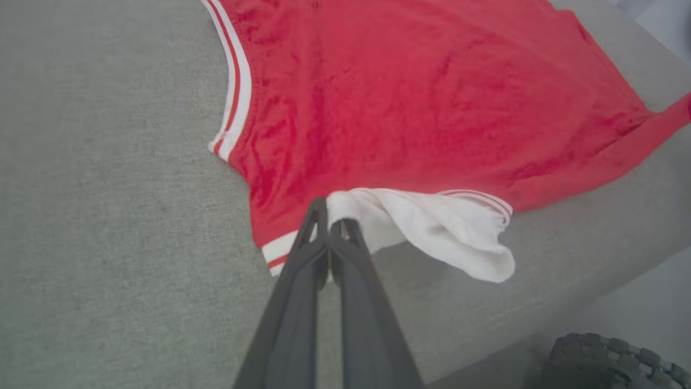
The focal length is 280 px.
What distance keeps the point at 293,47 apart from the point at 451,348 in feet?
0.84

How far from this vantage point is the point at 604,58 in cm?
32.3

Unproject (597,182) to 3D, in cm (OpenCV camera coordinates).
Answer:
(21.8, -1.0, 23.0)

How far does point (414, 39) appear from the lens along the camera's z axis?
0.27 m

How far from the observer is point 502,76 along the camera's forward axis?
265 mm

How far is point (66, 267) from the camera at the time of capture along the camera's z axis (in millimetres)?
141

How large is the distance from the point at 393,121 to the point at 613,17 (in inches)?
19.94

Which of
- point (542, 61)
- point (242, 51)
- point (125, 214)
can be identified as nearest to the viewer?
point (125, 214)

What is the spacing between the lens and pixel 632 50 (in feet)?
1.22

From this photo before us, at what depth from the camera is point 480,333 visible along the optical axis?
0.17 m

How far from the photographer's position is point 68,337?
130 millimetres

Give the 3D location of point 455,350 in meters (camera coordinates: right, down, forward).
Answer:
(0.068, 0.096, 0.169)

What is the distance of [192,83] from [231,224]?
0.12m

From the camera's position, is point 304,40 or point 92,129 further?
point 304,40

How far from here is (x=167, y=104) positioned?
0.624ft

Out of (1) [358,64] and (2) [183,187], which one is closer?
(2) [183,187]

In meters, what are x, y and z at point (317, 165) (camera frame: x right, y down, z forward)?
(-0.019, -0.020, 0.189)

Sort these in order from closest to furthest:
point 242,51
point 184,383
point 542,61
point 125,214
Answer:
1. point 184,383
2. point 125,214
3. point 242,51
4. point 542,61

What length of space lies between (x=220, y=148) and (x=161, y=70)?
91 mm

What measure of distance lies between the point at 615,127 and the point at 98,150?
0.45 metres

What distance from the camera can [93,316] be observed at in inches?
5.35

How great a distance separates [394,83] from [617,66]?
1.098ft
